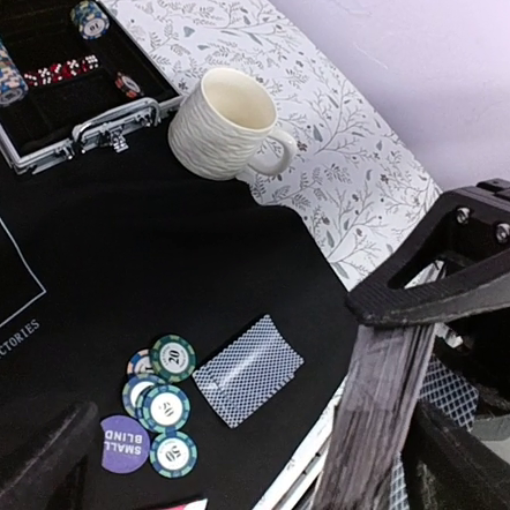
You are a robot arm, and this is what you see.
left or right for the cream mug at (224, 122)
left
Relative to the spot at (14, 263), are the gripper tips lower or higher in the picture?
lower
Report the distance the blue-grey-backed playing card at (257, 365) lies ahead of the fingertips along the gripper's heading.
20.0 cm
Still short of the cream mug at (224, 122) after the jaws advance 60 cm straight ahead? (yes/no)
no
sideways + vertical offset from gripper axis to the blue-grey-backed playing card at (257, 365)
right 0.6 cm, then down 17.9 cm
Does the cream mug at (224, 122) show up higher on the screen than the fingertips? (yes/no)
yes
